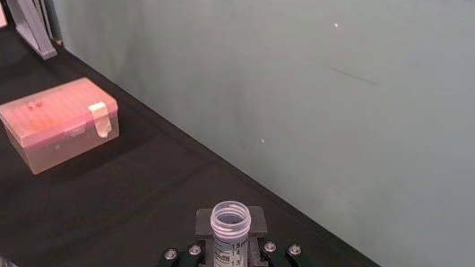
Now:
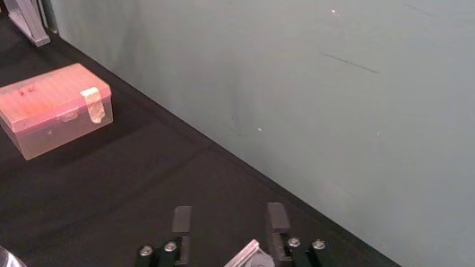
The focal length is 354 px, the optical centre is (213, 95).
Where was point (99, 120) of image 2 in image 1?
[105, 134]
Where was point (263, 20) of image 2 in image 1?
[267, 33]
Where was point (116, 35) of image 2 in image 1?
[121, 46]
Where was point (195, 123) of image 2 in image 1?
[199, 134]
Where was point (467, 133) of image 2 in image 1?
[470, 146]
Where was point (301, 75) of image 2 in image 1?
[304, 88]
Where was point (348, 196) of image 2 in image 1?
[351, 209]
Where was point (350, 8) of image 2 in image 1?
[353, 22]
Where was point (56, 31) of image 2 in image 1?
[61, 42]
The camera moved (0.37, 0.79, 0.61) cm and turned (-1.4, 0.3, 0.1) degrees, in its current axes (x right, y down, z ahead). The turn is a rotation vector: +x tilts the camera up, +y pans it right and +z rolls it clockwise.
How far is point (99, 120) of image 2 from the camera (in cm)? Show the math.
In image 1: (105, 134)
Lens distortion: small
Without the rotation = (105, 134) rotated by (1.4, -0.3, -0.1) degrees = (103, 126)
Parallax in y = 126 - 120 = 6 px, too small to triangulate
Depth ≈ 43.4 cm
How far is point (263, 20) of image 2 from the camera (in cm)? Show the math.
In image 1: (267, 33)
Lens distortion: small
Without the rotation = (267, 33) rotated by (1.4, -0.3, -0.1) degrees = (265, 24)
Parallax in y = 24 - 20 = 4 px, too small to triangulate
Depth ≈ 74.3 cm
